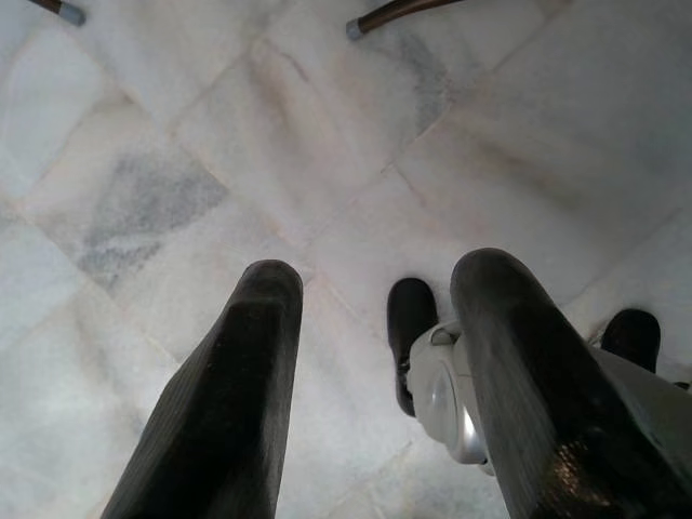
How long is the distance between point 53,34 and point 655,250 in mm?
939

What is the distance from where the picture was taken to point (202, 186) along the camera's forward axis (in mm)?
653

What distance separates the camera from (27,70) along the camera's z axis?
671 mm

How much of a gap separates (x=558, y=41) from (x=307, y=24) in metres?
0.358

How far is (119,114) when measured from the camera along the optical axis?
2.169ft

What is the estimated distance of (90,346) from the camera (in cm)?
66.7

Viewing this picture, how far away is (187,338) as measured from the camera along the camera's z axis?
0.656m

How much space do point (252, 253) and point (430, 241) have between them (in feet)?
0.853

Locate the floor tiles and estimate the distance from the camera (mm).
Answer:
[163,163], 657 mm

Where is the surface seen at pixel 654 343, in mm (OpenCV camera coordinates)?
(410, 115, 591)

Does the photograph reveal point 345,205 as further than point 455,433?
Yes

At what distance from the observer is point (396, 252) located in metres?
0.635

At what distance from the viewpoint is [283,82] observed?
644 mm

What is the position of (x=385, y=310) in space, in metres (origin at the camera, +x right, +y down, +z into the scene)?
(0.050, 0.076, 0.638)

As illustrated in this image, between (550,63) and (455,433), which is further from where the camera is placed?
(550,63)

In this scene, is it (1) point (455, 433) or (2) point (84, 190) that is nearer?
(1) point (455, 433)

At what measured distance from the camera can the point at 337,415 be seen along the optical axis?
0.640m

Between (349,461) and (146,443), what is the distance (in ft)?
2.101
